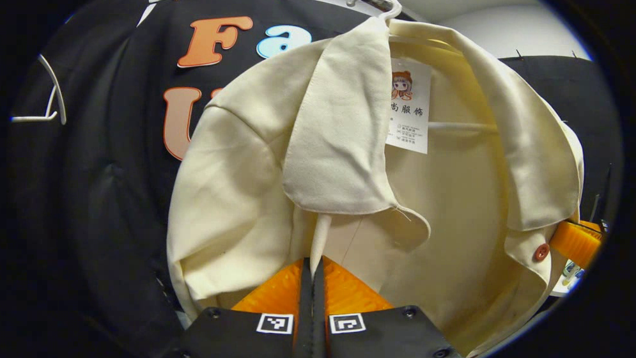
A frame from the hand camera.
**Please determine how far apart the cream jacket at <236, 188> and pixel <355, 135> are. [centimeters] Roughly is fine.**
About 10 cm

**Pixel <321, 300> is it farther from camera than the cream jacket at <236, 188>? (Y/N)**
N

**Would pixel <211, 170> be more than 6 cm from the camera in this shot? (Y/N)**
Y

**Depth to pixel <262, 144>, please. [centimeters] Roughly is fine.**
About 15 cm

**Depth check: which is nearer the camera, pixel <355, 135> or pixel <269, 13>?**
Pixel <355, 135>

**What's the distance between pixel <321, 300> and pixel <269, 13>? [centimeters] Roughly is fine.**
About 105 cm

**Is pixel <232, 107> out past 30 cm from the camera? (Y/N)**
N

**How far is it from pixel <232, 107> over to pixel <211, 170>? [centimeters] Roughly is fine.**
About 6 cm

